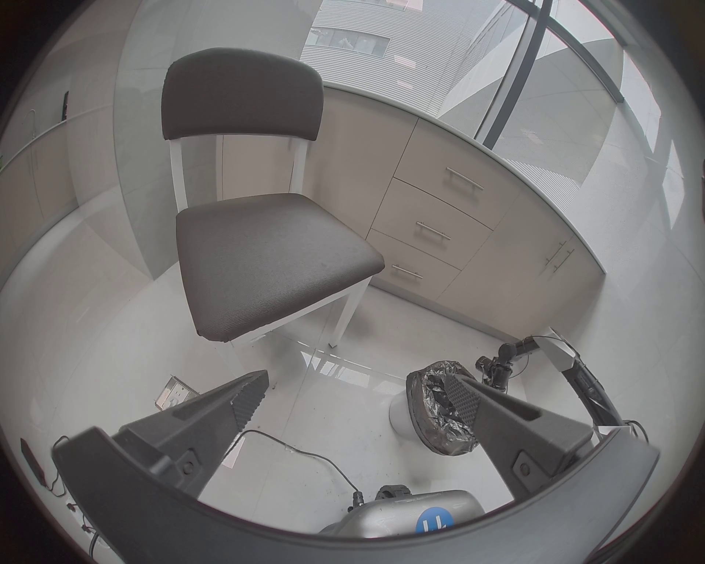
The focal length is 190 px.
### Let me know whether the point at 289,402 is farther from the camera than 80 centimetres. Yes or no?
no

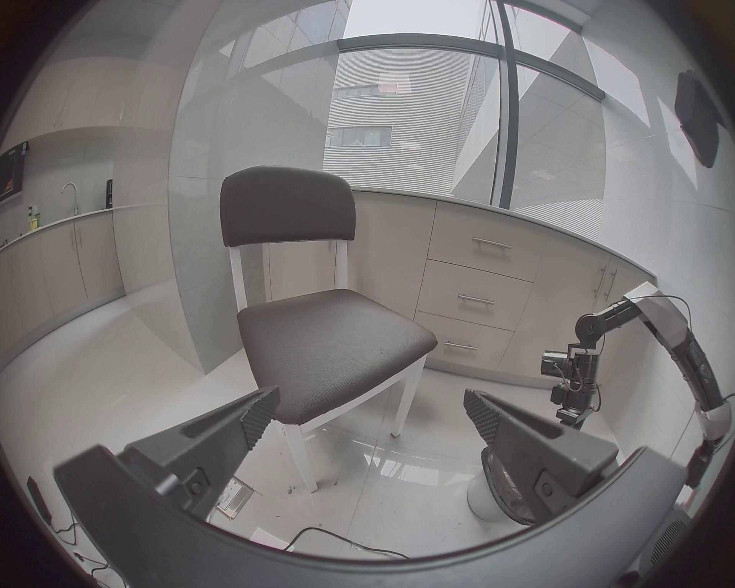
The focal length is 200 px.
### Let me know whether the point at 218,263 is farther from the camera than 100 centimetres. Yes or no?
no

